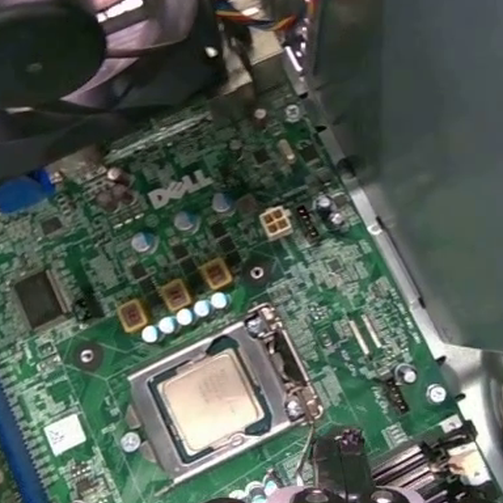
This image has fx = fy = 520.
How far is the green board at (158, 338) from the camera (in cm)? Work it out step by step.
Actual span ≈ 15.9 cm
Endpoints: (14, 409), (371, 235)
Apparent span = √((371 - 14)² + (409 - 235)²) = 397 px
Depth = focal length · actual span / apparent span = 520 · 15.9 / 397 = 20.8 cm
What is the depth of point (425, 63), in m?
0.13
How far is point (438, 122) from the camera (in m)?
0.13
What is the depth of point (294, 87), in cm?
23.7
